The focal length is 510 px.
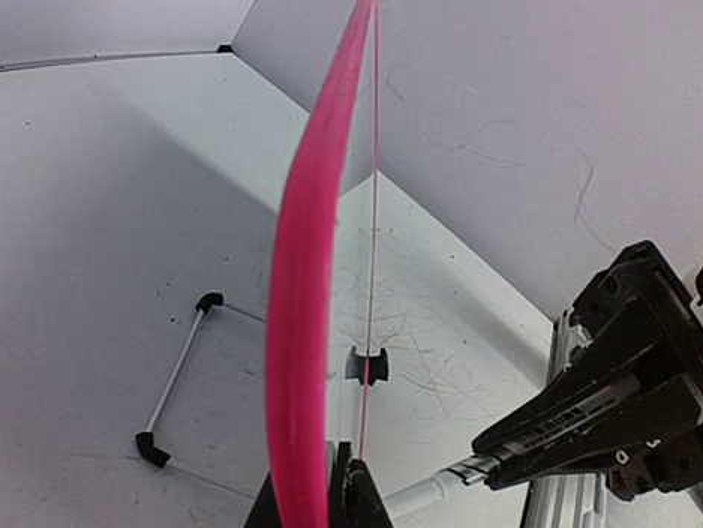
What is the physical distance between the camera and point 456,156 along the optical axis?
2.533 feet

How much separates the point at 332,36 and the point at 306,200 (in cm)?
81.5

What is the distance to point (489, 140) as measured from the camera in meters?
0.74

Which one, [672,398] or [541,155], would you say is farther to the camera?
[541,155]

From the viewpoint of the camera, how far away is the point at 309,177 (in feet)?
0.20

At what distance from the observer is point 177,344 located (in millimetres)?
361

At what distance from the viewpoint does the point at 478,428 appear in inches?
19.10

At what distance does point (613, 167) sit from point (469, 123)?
23.0cm

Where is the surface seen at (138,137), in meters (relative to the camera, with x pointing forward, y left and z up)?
(0.507, 0.230, 0.135)

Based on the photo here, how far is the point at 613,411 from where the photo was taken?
0.16m

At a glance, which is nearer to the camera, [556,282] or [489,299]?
[489,299]

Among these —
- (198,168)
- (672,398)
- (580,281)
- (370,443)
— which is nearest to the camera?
(672,398)

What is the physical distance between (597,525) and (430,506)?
215 mm

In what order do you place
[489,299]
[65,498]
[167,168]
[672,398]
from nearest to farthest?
[672,398] → [65,498] → [167,168] → [489,299]

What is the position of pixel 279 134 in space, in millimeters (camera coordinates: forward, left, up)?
(696, 101, 182)

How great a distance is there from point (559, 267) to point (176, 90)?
24.60 inches

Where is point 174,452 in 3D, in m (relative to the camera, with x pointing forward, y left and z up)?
(0.300, 0.111, -0.123)

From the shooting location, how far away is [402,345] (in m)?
0.52

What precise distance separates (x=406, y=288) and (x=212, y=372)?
29.0 cm

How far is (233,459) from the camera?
0.32 m

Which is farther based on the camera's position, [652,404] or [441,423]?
[441,423]

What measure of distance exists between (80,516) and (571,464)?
0.25 m

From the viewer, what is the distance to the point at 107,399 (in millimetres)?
296
